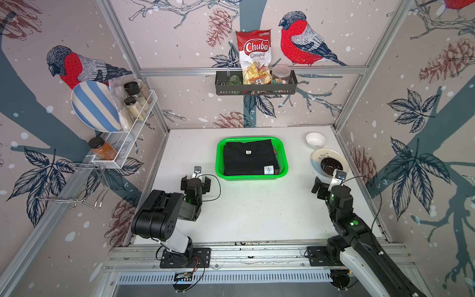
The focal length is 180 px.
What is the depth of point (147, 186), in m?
1.015
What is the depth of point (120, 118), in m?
0.690
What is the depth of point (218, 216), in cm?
87.0
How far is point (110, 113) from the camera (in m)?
0.723
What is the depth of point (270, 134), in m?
1.210
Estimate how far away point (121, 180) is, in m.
0.843
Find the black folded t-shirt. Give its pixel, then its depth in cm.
(253, 157), 101.3 cm
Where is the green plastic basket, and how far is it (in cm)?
(280, 145), 103.0 cm
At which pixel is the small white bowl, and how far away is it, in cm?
(314, 139), 112.7 cm
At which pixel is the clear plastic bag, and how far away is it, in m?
(118, 94), 0.717 m
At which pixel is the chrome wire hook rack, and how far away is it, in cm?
(92, 190), 69.1 cm
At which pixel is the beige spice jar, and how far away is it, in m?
(137, 111), 0.784 m
